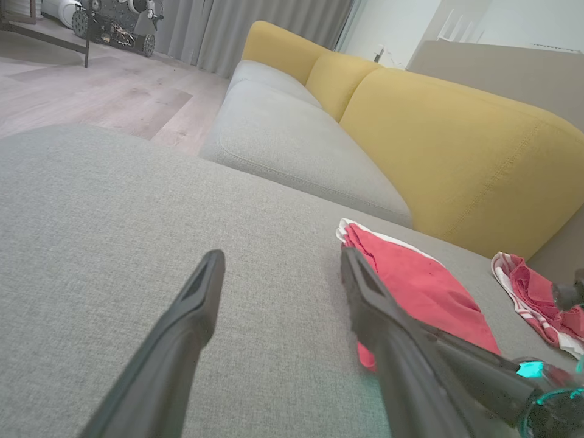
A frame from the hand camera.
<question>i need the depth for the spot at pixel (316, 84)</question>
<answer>7.7 ft</answer>
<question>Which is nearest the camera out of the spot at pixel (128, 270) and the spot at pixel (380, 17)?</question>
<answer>The spot at pixel (128, 270)</answer>
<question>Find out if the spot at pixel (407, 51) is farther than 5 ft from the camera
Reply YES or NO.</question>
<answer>YES</answer>
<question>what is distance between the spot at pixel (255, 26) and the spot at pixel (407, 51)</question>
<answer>4.8 ft</answer>
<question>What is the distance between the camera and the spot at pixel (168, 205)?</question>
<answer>1.0 ft</answer>
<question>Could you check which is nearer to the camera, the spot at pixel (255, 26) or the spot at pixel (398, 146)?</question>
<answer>The spot at pixel (398, 146)</answer>
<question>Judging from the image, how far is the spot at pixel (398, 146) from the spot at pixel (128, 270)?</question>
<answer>3.3 ft</answer>
